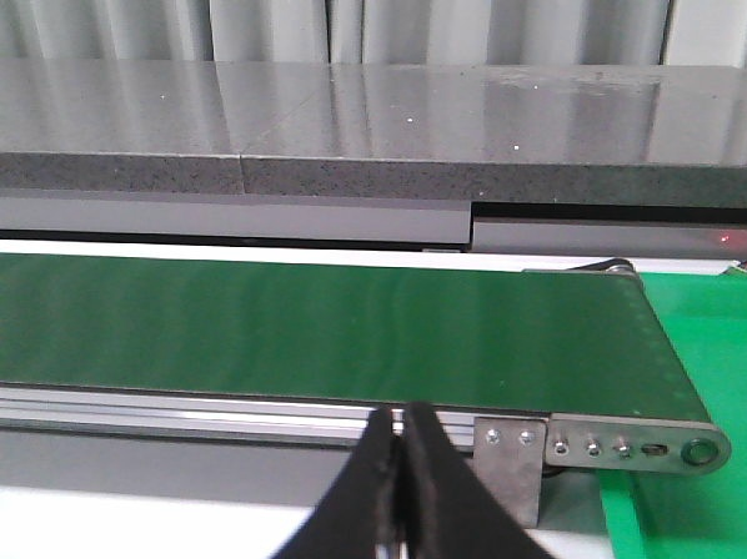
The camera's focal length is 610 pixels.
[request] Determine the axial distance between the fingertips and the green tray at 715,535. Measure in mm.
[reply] 139mm
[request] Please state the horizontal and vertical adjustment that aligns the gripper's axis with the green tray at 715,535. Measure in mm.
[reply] 153mm right, then 149mm down
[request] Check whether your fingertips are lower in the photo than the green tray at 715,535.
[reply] no
